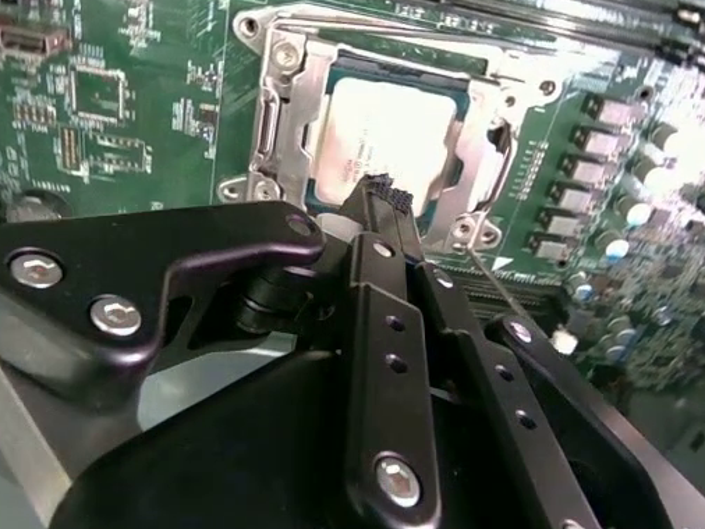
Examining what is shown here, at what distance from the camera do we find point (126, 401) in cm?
7.5

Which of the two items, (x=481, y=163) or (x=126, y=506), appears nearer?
(x=126, y=506)

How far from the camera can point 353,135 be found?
17.2 cm

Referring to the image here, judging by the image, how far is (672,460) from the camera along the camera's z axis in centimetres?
21.9

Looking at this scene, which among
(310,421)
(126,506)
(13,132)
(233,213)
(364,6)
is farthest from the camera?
(13,132)

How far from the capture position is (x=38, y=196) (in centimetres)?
18.5

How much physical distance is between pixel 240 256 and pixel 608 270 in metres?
0.17

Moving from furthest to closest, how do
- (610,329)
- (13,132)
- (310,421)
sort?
(610,329), (13,132), (310,421)

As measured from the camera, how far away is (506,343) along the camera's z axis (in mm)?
118

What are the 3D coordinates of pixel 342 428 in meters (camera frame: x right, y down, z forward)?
(-0.001, 0.021, 0.073)

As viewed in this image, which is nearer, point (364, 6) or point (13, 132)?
point (364, 6)

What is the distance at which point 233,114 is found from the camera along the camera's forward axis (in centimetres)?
17.6

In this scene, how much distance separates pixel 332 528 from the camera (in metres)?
0.07

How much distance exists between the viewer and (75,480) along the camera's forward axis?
0.191ft

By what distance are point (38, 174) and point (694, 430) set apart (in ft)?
0.84

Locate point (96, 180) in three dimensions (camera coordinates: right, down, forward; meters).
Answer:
(-0.089, -0.029, 0.187)

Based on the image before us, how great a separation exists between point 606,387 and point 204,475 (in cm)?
22.7

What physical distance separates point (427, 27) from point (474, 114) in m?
0.03

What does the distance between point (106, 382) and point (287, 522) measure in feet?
0.09

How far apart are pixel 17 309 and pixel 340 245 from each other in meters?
0.07

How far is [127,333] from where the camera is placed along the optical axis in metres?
0.07

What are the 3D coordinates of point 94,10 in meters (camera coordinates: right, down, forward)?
(-0.076, -0.075, 0.157)

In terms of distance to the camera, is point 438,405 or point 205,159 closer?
point 438,405
